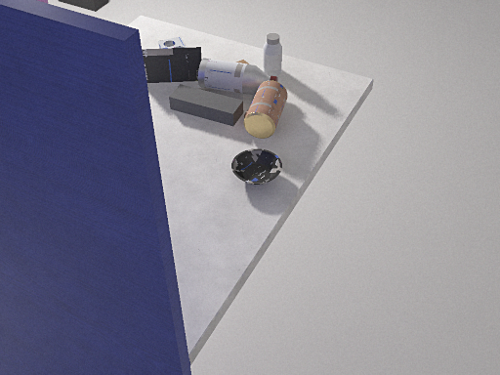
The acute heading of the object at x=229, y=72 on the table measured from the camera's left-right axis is 15 deg.
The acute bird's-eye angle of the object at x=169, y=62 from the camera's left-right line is 3 deg.
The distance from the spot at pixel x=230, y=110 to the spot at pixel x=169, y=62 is 0.22 m.
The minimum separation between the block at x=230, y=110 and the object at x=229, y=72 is 0.03 m.
